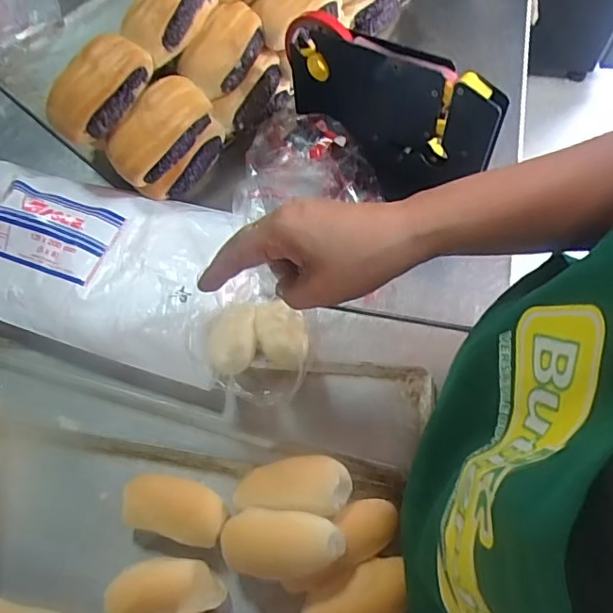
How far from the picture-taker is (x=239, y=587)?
0.38 m

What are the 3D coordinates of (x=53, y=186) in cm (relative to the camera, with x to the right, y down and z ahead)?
(-24.2, -11.5, 51.2)

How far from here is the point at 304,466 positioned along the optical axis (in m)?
0.39

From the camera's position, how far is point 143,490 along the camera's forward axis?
0.40 m

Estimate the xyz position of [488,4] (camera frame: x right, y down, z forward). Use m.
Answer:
(0.233, -0.388, 0.689)

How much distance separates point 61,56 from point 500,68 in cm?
54.2

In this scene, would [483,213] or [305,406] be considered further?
[305,406]

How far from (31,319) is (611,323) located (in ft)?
1.46

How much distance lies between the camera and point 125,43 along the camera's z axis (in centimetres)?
48.5

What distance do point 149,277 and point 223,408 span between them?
0.435 feet

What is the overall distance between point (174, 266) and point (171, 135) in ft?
0.39

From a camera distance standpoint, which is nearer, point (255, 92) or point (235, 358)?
point (235, 358)

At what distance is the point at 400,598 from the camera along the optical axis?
1.174 ft

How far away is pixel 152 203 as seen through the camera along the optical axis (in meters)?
0.51

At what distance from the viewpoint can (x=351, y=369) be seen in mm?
462

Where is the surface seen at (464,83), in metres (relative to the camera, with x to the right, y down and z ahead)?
(0.124, -0.176, 0.423)

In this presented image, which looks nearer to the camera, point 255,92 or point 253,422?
point 253,422

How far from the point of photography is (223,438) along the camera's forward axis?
0.44 meters

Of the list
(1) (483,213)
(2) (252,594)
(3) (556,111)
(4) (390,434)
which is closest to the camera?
(1) (483,213)

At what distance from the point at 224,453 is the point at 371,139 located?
32.8 cm

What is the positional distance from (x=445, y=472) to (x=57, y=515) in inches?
12.42

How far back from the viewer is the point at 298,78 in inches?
20.70

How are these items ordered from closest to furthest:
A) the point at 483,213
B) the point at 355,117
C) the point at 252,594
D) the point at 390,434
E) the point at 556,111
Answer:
the point at 483,213
the point at 252,594
the point at 390,434
the point at 355,117
the point at 556,111
